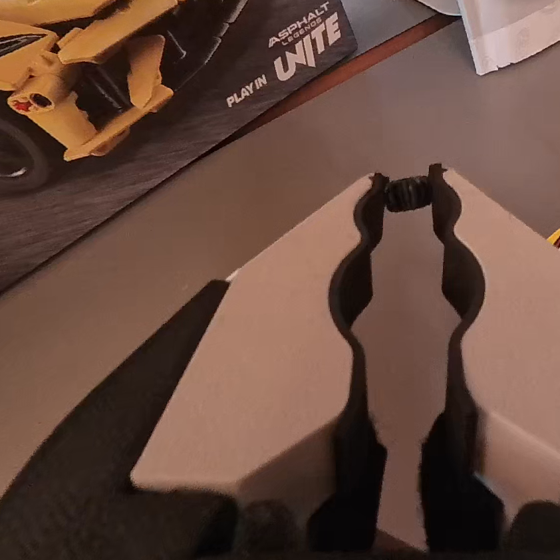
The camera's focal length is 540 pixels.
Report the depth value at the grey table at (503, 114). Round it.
27 cm
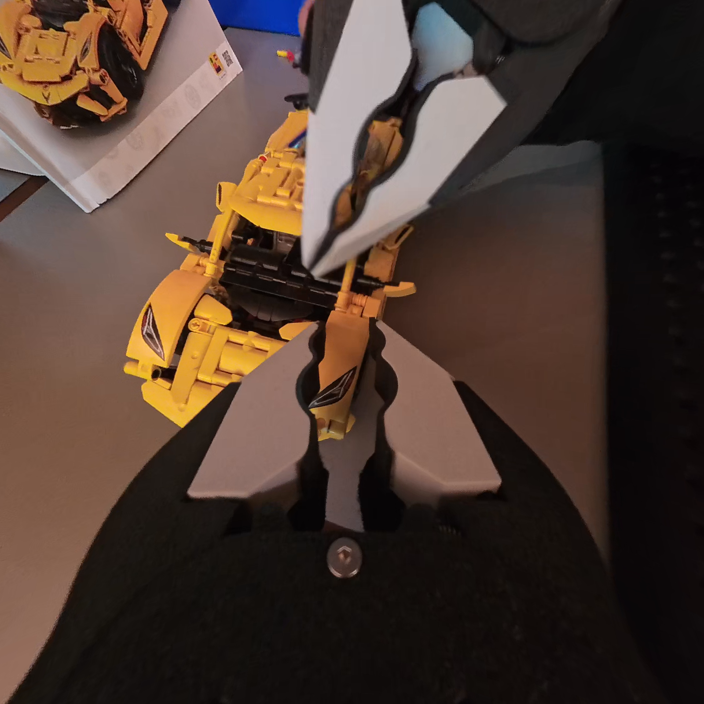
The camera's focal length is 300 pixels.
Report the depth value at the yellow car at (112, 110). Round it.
26 cm
